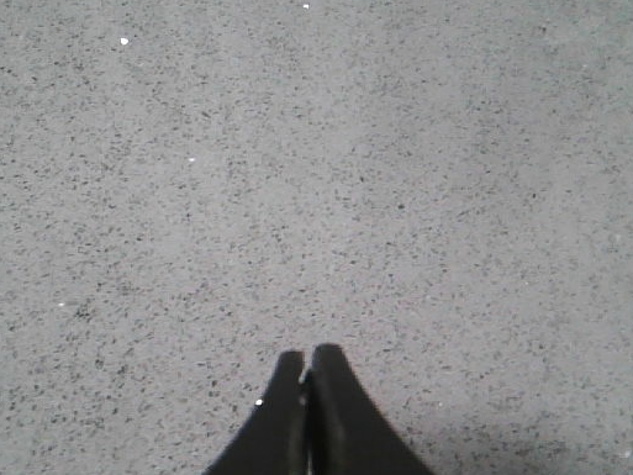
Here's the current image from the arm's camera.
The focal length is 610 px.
The image puts the spot at pixel column 421, row 262 at a depth of 31 cm.
The spot at pixel column 158, row 337 is at a depth of 28 cm.
Of the spot at pixel column 280, row 14 and the spot at pixel column 309, row 170, the one sitting further away is the spot at pixel column 280, row 14.
Of the spot at pixel column 460, row 437 and the spot at pixel column 293, row 8, the camera is closer to the spot at pixel column 460, row 437.
